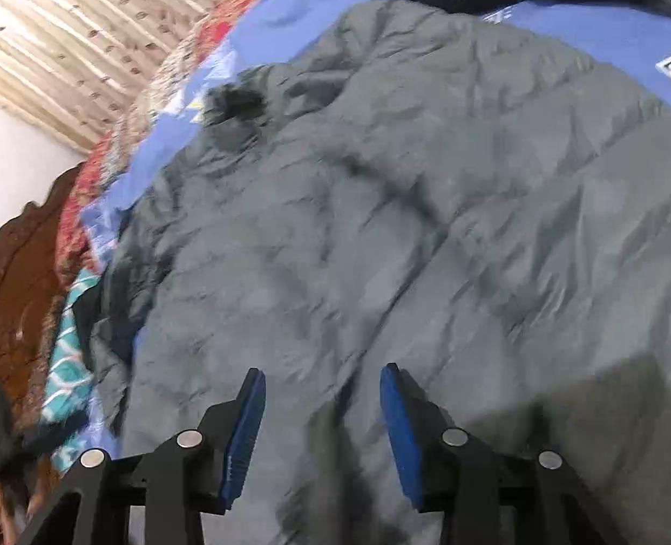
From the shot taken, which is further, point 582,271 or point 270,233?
point 270,233

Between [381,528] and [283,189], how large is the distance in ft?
0.929

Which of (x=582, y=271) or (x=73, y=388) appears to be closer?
(x=582, y=271)

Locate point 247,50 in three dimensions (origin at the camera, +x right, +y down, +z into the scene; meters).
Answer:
(-0.149, -0.396, 0.475)

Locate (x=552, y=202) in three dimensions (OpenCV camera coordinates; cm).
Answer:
(11.1, -3.7, 14.1)

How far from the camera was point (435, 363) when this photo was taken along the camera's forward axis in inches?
5.91

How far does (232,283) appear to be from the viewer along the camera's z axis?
287mm

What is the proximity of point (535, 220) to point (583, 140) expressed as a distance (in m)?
0.064

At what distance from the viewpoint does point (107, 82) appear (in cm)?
101.1

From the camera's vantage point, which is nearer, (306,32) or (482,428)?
(482,428)

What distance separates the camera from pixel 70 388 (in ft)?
1.912

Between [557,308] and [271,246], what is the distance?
0.221m

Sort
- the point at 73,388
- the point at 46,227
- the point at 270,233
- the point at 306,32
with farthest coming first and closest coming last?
the point at 46,227 > the point at 73,388 > the point at 306,32 > the point at 270,233

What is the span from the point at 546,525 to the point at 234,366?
223mm

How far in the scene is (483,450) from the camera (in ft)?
0.221

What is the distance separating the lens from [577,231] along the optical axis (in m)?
0.125

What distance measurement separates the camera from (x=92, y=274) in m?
0.803

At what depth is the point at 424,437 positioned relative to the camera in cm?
7.6

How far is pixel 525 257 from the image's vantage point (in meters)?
0.141

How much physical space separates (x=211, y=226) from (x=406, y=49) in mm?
281

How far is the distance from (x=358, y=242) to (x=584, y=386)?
0.545 ft

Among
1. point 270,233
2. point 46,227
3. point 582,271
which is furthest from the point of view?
point 46,227

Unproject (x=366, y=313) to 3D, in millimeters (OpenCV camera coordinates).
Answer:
(18, 24, 194)
